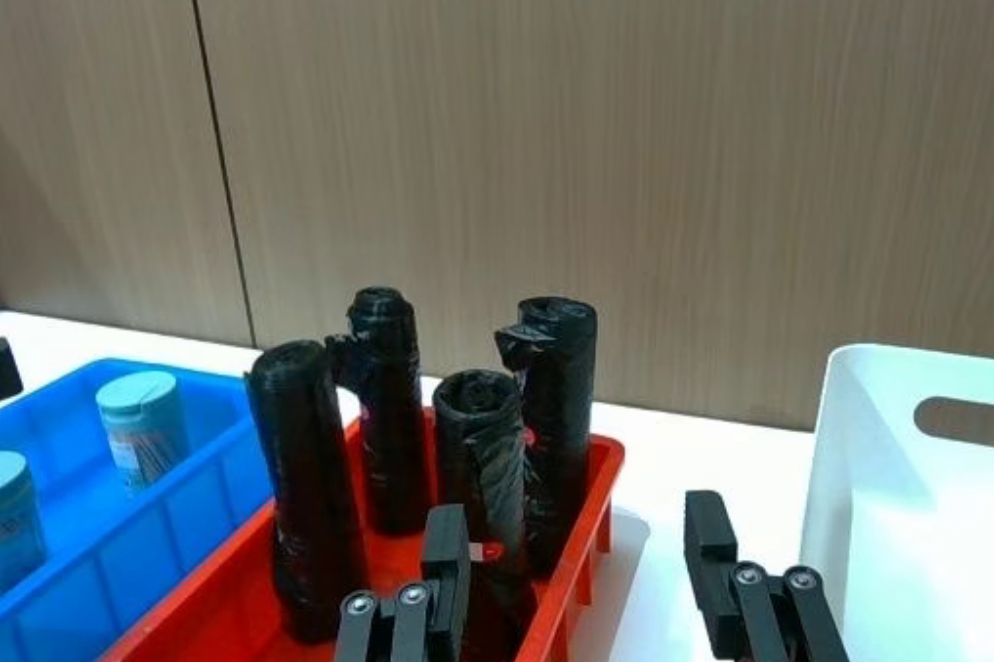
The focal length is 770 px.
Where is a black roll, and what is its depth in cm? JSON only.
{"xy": [317, 547], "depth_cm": 39.3}
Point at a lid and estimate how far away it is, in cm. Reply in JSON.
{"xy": [135, 393], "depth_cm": 50.8}
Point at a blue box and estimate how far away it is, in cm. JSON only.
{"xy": [122, 549], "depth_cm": 41.3}
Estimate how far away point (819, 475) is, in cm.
43.7
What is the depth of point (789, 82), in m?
0.532
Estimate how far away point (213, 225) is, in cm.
73.1
